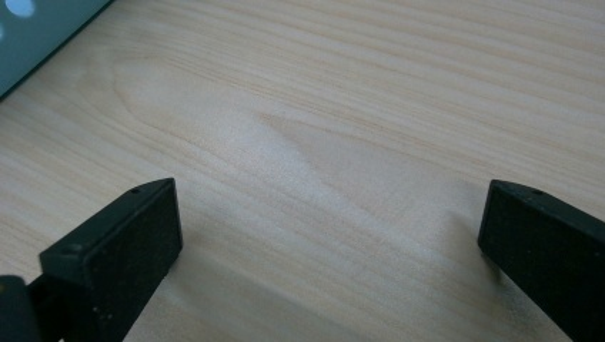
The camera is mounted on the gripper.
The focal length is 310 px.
What is the distance between the camera and the basket located at column 34, row 34?
approximately 6.6 in

What distance is the surface at column 512, row 164 from the camera at?
approximately 5.5 in

Say the depth of the surface at column 552, row 111.
approximately 6.0 in

The surface at column 547, row 128 vs the surface at column 301, row 327: is the first one nearer the camera? Yes or no?
no

